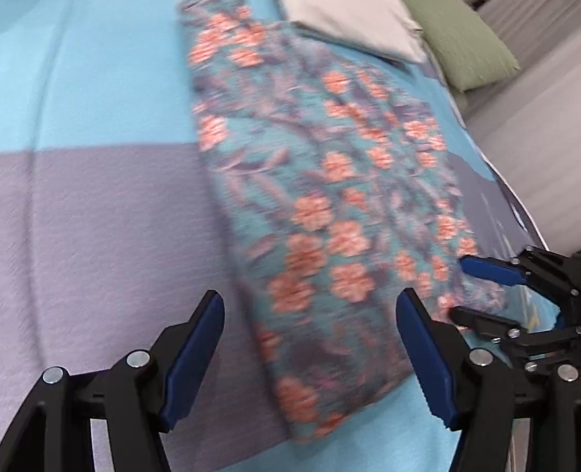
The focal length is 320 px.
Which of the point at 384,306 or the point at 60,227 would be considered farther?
the point at 384,306

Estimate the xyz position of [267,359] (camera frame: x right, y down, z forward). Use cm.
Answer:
(-1.1, 5.3, 13.1)

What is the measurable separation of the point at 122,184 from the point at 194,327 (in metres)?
0.08

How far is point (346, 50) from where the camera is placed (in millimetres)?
310

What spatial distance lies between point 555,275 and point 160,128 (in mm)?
302

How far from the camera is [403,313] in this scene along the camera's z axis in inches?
4.17

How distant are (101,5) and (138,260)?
208mm

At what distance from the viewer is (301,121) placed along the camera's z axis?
0.20 meters

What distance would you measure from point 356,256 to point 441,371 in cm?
10.6

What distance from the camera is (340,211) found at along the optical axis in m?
0.18

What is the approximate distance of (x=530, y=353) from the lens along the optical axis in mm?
163

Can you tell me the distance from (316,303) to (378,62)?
326 millimetres

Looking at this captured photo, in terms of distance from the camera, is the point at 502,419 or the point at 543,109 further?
the point at 543,109

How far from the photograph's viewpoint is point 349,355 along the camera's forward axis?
143mm

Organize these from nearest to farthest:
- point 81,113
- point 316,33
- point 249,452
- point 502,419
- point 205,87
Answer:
1. point 502,419
2. point 249,452
3. point 81,113
4. point 205,87
5. point 316,33

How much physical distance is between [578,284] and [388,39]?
33.3 cm

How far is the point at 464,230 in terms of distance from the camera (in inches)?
10.23

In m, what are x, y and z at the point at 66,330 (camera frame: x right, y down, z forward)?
(-0.086, 0.037, 0.097)

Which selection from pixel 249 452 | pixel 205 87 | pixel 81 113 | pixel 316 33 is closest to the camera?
pixel 249 452

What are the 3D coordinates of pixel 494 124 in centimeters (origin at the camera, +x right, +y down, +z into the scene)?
(84.7, -45.2, 107.1)

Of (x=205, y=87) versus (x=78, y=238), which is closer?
(x=78, y=238)

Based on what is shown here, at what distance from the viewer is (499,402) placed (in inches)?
2.08

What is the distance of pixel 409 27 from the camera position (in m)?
0.35
